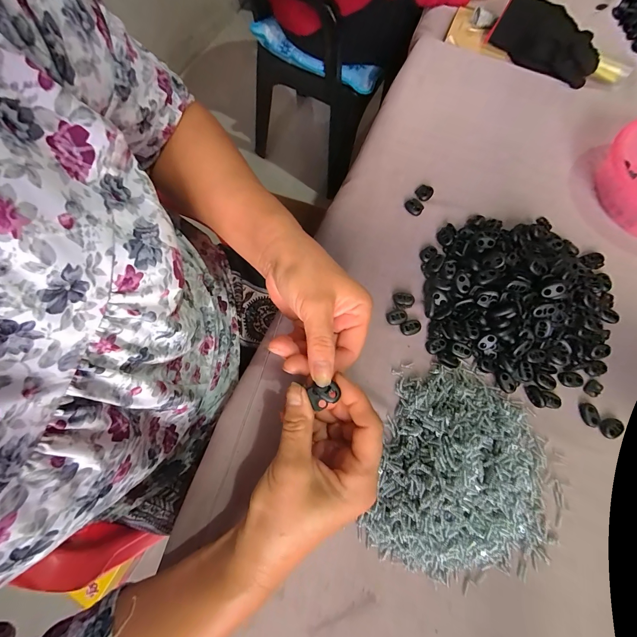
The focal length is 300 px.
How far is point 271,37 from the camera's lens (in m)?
0.739

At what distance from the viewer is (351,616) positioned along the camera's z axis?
0.792ft

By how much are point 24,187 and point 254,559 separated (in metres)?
0.238

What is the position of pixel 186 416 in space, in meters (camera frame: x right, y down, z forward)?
(-0.131, 0.097, 0.301)

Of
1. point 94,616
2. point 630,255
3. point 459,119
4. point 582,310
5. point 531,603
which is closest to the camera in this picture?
point 94,616

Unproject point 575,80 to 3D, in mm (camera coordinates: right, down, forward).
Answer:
(367, -340, 434)

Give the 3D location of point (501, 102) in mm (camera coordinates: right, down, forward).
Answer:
(256, -303, 425)

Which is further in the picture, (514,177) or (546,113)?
(546,113)

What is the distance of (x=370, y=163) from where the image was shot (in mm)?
383

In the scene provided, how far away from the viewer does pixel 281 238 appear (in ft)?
0.777

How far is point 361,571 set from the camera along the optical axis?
0.250 metres

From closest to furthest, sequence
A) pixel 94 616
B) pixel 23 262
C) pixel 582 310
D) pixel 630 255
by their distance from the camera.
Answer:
pixel 23 262 → pixel 94 616 → pixel 582 310 → pixel 630 255

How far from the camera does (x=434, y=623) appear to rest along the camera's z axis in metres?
0.242

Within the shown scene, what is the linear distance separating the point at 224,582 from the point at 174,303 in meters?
0.184

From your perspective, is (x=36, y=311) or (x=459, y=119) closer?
(x=36, y=311)

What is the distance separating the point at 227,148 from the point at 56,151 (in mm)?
150

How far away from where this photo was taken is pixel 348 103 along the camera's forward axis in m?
0.756

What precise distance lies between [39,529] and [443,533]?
0.863 ft

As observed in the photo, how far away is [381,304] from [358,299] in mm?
97

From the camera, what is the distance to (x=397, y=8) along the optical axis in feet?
2.017

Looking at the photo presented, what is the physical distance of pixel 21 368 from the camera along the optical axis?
166mm

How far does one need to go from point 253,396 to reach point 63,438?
14.5cm
